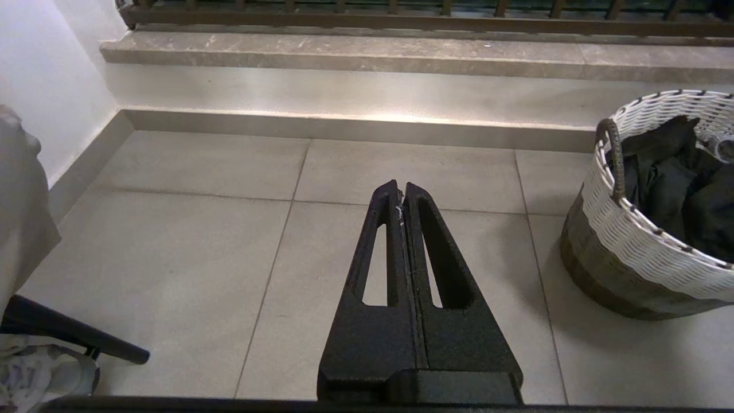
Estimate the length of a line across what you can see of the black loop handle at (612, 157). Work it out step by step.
Actual size: about 12.0 cm
Edges: (602, 120), (624, 197)
Size in the image = sqrt((624 - 602)^2 + (197 - 120)^2) = 80 px
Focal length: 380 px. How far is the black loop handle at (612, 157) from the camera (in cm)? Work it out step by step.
Distance from the camera = focal length * actual size / size in the image = 380 * 12.0 / 80 = 57.0 cm
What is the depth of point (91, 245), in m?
0.894
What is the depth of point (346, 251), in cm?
87.4
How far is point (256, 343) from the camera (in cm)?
74.6
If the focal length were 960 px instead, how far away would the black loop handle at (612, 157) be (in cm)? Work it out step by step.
Distance from the camera = focal length * actual size / size in the image = 960 * 12.0 / 80 = 144.0 cm
